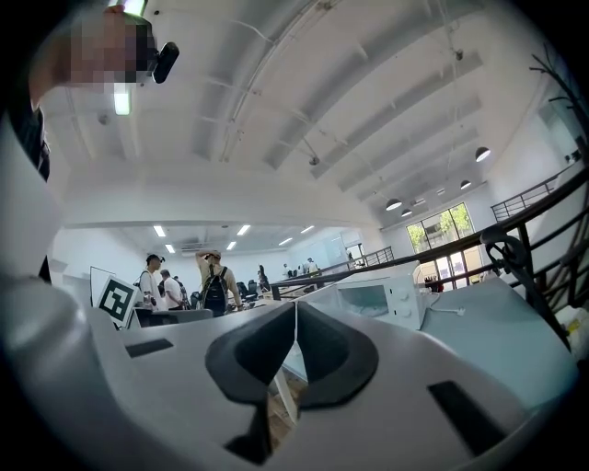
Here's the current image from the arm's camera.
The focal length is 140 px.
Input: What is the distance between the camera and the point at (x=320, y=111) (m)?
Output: 1.92 m, roughly.
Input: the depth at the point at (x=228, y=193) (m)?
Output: 2.33 m or so.
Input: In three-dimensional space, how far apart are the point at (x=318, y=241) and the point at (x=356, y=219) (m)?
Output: Estimated: 1.68 m.
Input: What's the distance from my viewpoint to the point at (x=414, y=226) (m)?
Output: It's 4.67 m away.
